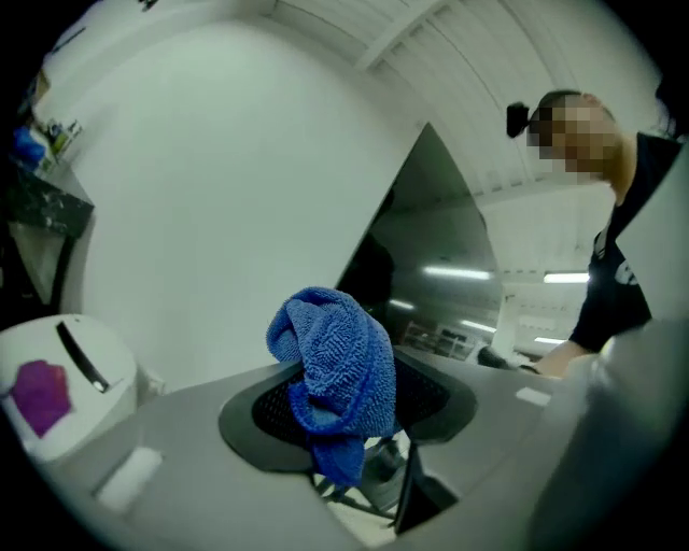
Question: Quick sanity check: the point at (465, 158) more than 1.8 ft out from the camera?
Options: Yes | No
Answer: Yes

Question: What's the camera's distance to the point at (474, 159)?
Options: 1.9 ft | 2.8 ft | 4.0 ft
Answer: 4.0 ft

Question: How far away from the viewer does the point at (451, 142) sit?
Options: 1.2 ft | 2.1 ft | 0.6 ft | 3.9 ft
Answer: 3.9 ft

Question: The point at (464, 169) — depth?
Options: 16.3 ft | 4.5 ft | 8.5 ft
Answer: 4.5 ft

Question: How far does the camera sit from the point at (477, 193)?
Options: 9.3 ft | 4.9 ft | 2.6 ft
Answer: 4.9 ft

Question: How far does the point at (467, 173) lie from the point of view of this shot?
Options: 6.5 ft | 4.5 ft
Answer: 4.5 ft

